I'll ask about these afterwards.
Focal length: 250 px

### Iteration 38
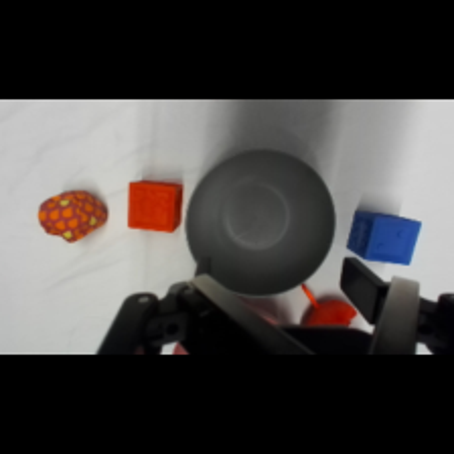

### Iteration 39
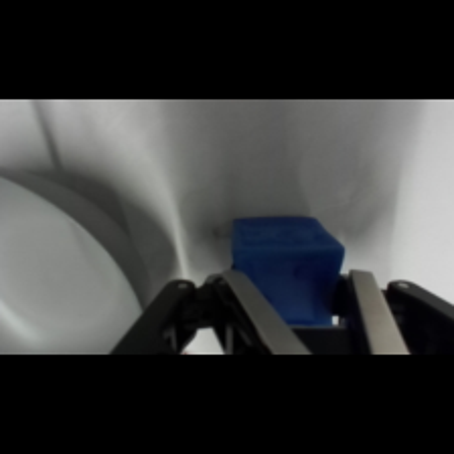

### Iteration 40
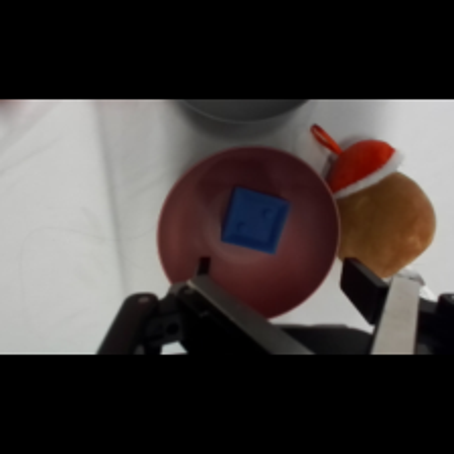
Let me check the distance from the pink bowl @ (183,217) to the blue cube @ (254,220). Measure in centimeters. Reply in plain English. Best guess: 7.3 centimetres.
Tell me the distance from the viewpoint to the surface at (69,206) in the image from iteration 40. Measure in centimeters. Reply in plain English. Roughly 26.9 centimetres from the viewpoint.
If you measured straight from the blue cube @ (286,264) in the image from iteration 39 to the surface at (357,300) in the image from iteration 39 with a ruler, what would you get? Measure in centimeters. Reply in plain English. That's roughly 3.3 centimetres.
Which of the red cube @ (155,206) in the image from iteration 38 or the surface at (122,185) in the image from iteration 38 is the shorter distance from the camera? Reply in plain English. The red cube @ (155,206) in the image from iteration 38 is the nearer one.
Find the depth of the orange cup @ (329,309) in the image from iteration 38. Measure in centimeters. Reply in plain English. The orange cup @ (329,309) in the image from iteration 38 sits about 33.4 centimetres away.
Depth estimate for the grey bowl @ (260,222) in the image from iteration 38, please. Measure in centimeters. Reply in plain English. Maybe 33.8 centimetres.
